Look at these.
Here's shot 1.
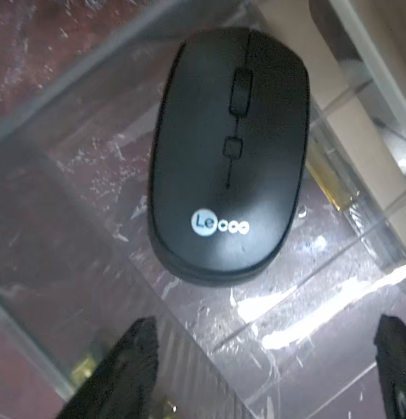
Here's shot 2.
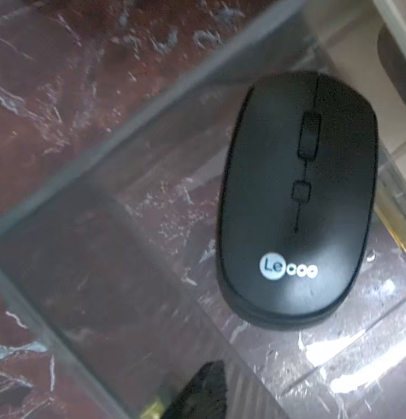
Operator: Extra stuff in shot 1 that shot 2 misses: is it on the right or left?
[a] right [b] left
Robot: [a] right
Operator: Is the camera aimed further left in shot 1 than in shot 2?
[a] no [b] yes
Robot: [a] no
